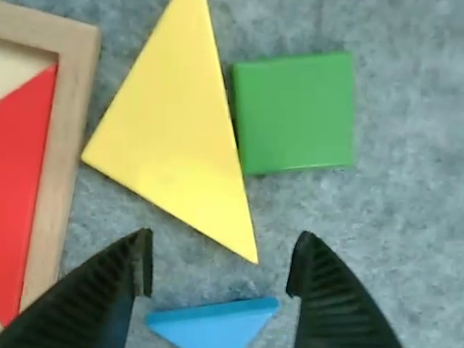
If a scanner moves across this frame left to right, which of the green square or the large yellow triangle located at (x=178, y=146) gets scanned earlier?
the large yellow triangle

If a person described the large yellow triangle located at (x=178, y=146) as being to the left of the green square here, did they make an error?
no

